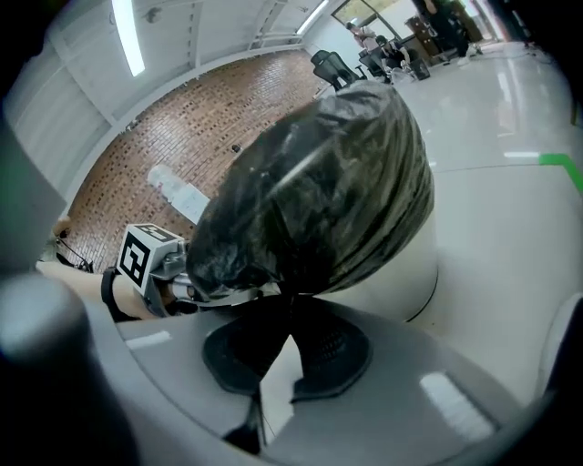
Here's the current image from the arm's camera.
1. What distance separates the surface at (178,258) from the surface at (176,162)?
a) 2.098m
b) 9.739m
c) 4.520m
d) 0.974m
a
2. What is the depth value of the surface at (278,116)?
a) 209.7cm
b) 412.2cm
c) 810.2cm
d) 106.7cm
a
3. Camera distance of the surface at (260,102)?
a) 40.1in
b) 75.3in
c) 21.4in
b
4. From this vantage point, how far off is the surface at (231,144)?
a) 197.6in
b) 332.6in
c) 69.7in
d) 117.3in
c
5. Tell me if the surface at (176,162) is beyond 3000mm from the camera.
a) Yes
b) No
b
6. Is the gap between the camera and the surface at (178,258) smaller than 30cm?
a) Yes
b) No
a
